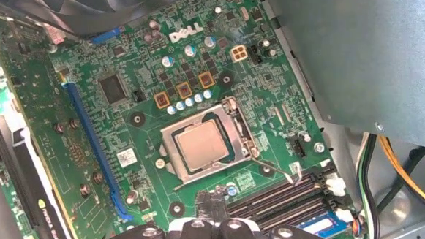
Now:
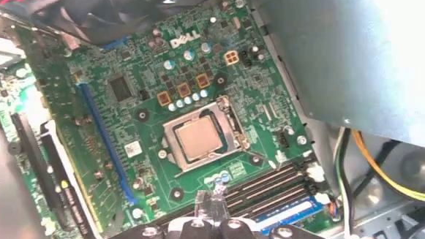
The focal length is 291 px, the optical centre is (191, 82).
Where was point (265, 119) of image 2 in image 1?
[277, 123]
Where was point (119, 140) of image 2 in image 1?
[111, 148]
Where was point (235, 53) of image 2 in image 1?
[243, 48]
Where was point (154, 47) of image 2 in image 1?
[151, 42]
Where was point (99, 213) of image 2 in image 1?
[84, 238]
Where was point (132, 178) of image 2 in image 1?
[125, 191]
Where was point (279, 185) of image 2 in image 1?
[293, 199]
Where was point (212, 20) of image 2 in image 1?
[217, 10]
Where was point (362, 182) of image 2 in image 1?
[387, 195]
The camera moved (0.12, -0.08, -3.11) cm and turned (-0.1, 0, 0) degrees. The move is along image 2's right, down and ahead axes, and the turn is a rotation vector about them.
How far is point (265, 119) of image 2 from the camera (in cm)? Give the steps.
Match in image 1: (277, 123)
Lens distortion: small
With the camera's turn undone = (277, 123) rotated by (0.1, 0, 0) degrees = (277, 122)
Shift in x = 277 − 265 = 12 px
Pixels from centre = 277 − 191 = 86 px
Depth = (focal length × move right − pixels from centre × move ahead) ÷ shift = (291 × 0.12 − 86 × (-3.11)) ÷ 12 = (34.92 − (-267.46)) ÷ 12 = 302.38 ÷ 12 = 25.2 cm
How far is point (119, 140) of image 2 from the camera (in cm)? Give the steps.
Match in image 1: (111, 148)
Lens distortion: small
With the camera's turn undone = (111, 148) rotated by (0.1, 0, 0) degrees = (111, 147)
Shift in x = 111 − 119 = -8 px, too small to triangulate
Depth by eye ≈ 25.6 cm
